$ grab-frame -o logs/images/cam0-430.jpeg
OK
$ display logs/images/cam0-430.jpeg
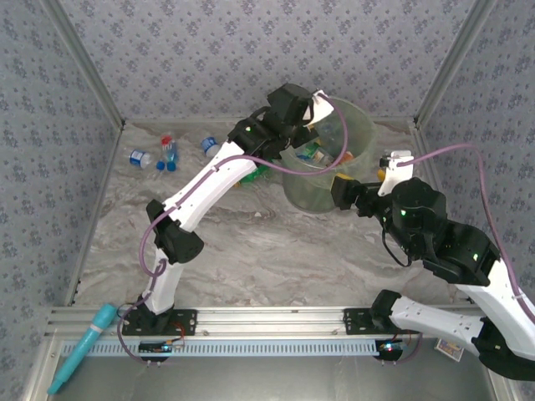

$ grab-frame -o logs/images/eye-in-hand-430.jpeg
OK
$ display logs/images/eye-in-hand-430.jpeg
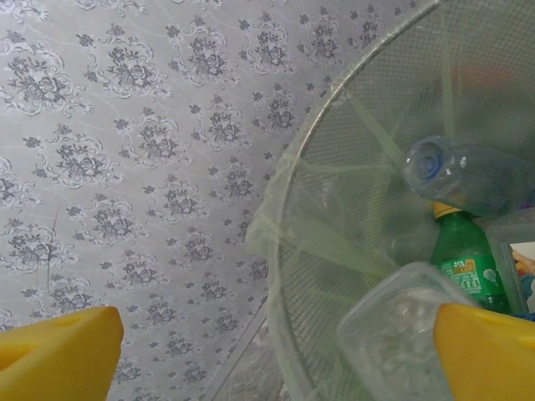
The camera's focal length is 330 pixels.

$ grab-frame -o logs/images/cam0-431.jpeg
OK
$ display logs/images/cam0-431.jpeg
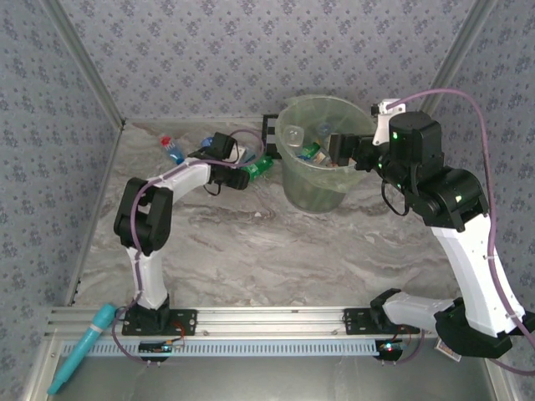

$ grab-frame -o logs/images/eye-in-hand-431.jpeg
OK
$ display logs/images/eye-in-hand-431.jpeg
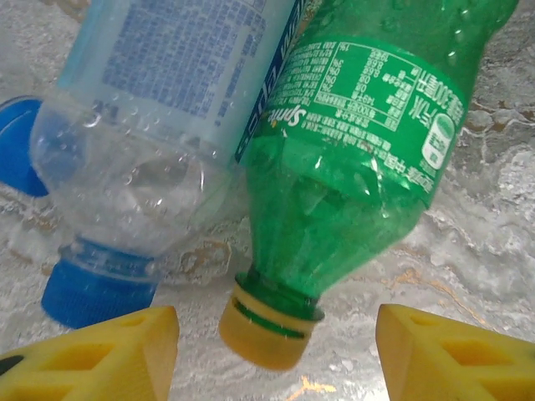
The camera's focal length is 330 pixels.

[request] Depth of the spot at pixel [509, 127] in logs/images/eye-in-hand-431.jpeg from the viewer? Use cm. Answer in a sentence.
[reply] The scene depth at the spot at pixel [509, 127] in logs/images/eye-in-hand-431.jpeg is 15 centimetres.
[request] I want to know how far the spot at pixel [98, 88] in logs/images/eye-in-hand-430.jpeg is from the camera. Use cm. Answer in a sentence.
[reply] The distance from the camera to the spot at pixel [98, 88] in logs/images/eye-in-hand-430.jpeg is 34 centimetres.
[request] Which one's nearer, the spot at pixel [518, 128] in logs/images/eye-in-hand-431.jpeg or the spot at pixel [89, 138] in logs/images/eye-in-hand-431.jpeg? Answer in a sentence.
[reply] Between the spot at pixel [89, 138] in logs/images/eye-in-hand-431.jpeg and the spot at pixel [518, 128] in logs/images/eye-in-hand-431.jpeg, the nearer to the camera turns out to be the spot at pixel [89, 138] in logs/images/eye-in-hand-431.jpeg.
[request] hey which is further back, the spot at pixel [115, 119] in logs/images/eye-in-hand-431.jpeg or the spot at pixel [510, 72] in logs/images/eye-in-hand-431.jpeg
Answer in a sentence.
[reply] Between the spot at pixel [115, 119] in logs/images/eye-in-hand-431.jpeg and the spot at pixel [510, 72] in logs/images/eye-in-hand-431.jpeg, the more distant from the lens is the spot at pixel [510, 72] in logs/images/eye-in-hand-431.jpeg.
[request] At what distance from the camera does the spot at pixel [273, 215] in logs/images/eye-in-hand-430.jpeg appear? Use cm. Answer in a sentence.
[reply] The photo places the spot at pixel [273, 215] in logs/images/eye-in-hand-430.jpeg at a depth of 21 centimetres.
